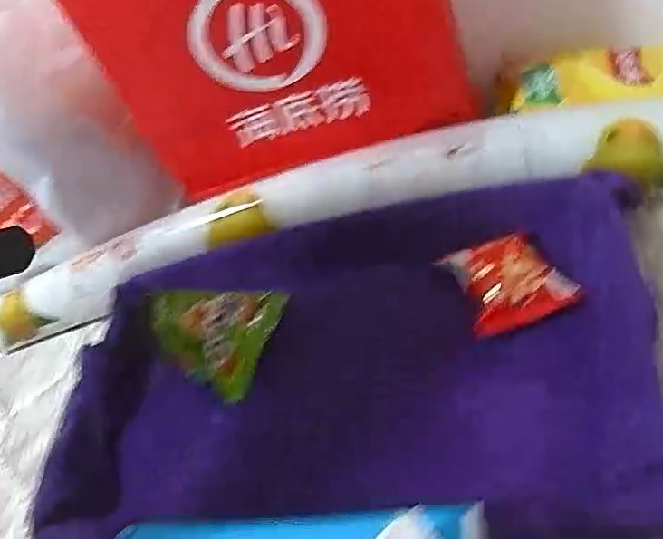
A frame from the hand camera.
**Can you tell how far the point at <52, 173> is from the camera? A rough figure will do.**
Around 39 centimeters.

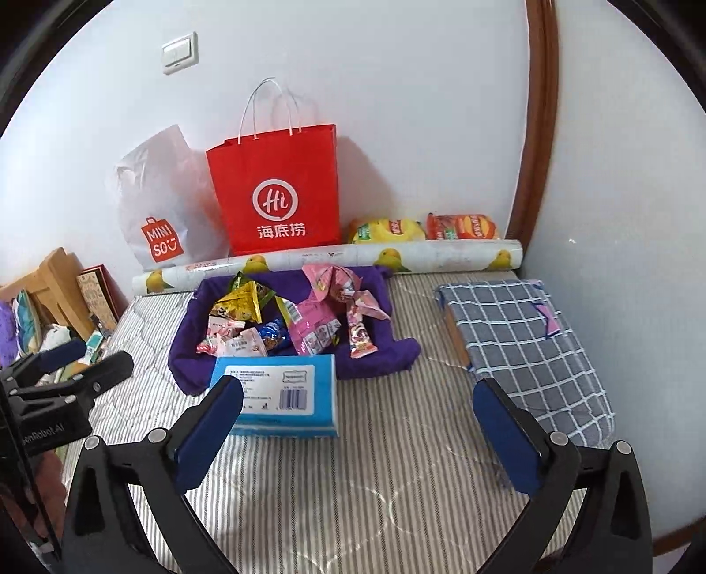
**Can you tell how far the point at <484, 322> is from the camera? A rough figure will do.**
Around 39 centimeters.

